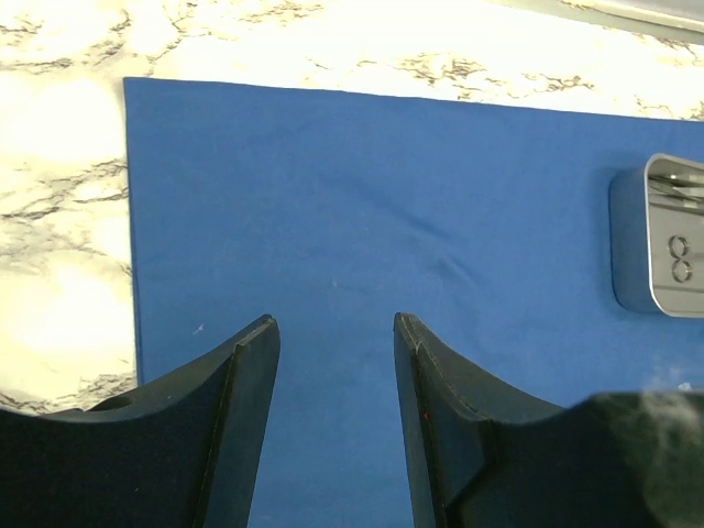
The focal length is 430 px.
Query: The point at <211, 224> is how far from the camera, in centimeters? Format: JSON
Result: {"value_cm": 30.7}
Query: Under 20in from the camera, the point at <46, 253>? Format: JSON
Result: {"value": true}
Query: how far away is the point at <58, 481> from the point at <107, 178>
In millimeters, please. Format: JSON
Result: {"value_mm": 294}
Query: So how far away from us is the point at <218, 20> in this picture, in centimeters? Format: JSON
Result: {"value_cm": 32.9}
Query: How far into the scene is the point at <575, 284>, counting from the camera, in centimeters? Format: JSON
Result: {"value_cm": 41.7}
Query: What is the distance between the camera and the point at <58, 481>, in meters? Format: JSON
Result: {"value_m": 0.043}
